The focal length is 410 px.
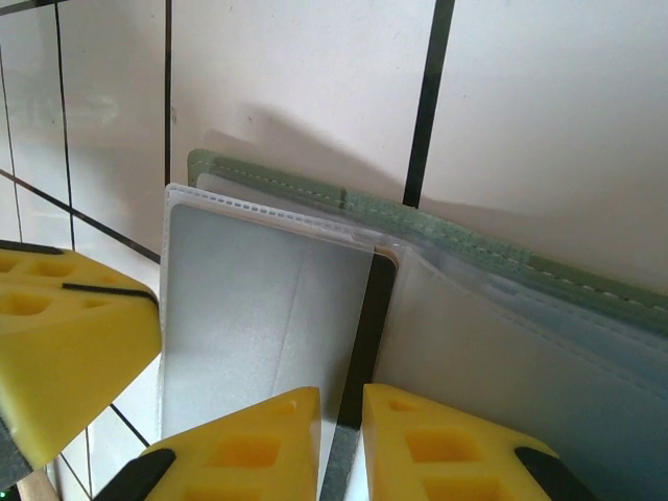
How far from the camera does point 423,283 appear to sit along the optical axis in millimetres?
88

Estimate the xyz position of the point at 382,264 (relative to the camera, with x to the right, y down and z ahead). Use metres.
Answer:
(0.011, 0.002, 0.089)

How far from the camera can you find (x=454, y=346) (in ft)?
0.28

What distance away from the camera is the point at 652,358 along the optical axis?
6.4 cm

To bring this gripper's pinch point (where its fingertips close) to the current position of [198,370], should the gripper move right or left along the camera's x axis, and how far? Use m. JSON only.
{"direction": "left", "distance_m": 0.043}

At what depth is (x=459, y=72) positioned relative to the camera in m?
0.08

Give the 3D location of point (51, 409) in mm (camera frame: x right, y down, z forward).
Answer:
(-62, 34, 90)

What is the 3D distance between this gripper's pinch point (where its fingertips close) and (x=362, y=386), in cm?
0.7

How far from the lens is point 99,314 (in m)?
0.10

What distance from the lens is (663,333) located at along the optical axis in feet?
0.21

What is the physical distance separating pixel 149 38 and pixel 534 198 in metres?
0.14

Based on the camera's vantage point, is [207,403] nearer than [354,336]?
No

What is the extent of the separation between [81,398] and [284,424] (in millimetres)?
56

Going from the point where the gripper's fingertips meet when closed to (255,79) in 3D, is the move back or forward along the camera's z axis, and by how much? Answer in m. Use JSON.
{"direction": "forward", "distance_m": 0.020}

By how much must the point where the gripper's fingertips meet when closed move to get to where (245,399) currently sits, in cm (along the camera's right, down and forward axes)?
(-2.7, 0.6, 2.3)

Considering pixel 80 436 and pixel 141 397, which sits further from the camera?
pixel 80 436

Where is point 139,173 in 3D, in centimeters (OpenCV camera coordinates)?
(-7.7, -3.2, 16.3)

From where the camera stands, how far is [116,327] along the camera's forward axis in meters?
0.10

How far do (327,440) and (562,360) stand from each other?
0.194 feet

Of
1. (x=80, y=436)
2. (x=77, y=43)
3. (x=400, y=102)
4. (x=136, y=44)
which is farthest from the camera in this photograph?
(x=80, y=436)

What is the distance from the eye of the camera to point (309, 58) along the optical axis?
0.327 ft

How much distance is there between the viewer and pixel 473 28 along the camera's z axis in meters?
0.07

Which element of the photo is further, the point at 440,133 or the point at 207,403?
the point at 207,403

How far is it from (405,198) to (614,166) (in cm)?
3.8

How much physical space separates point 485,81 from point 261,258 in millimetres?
62

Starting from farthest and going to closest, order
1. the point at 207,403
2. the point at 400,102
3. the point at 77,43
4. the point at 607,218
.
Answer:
1. the point at 77,43
2. the point at 207,403
3. the point at 400,102
4. the point at 607,218

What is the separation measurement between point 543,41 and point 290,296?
72 mm
